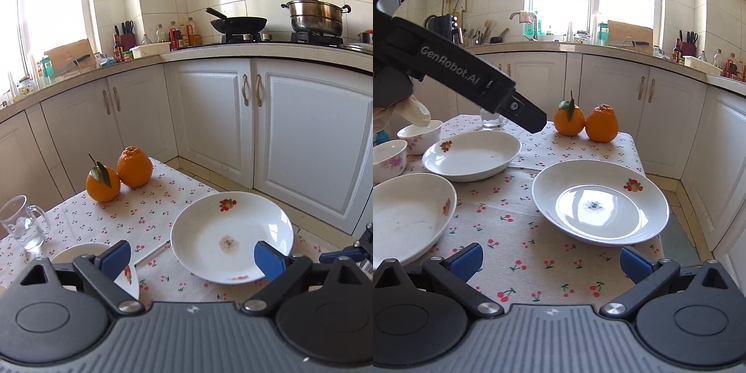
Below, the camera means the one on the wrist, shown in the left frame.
Prompt: Estimate the camera's range to the speckled plate located at <232, 238>.
1. 323 millimetres 2. 156 millimetres 3. 1384 millimetres 4. 669 millimetres
Response: 1

Prompt: What is the distance between the camera and the spot at <371, 240>?
1. 295 millimetres 2. 153 millimetres
Response: 2

Prompt: How far into the scene is the spot at <151, 295>, counting from the camera?
1. 1967 millimetres 2. 513 millimetres 3. 262 millimetres 4. 1005 millimetres
Response: 3

Prompt: how far away is the spot at <252, 167> from the camera in this shot
1. 2194 millimetres 2. 1050 millimetres
Response: 2

Prompt: What's the camera's distance to the spot at <89, 144>?
1. 1082 millimetres 2. 567 millimetres
Response: 1

